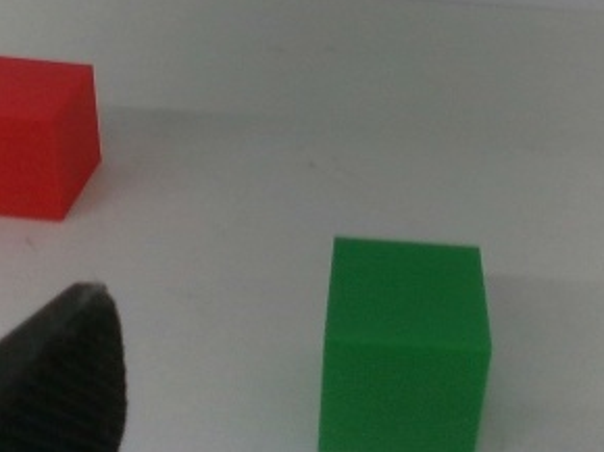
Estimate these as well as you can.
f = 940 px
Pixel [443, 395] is 3 cm above the table.
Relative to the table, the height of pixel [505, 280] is 0 cm.
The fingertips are 16 cm off the table.
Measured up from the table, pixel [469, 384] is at 4 cm.
